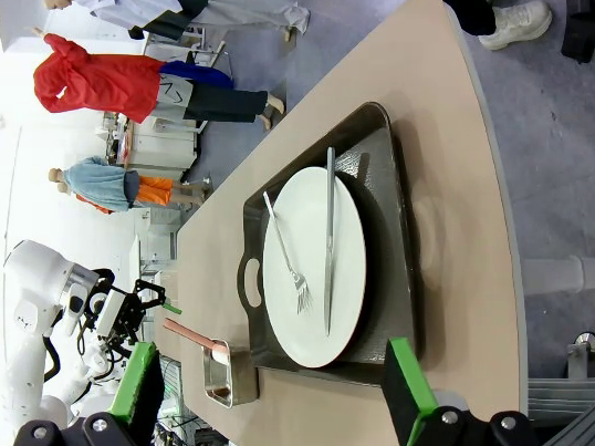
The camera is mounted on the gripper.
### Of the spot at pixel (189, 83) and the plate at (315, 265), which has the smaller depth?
The closer one is the plate at (315, 265).

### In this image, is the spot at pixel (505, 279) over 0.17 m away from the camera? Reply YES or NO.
YES

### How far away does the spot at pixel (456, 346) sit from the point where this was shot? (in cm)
Around 32.4 cm.

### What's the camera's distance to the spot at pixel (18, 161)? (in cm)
It's about 418.8 cm away.

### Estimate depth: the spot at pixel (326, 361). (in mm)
Depth: 459 mm.

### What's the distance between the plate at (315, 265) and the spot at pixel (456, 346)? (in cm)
They're about 23.2 cm apart.

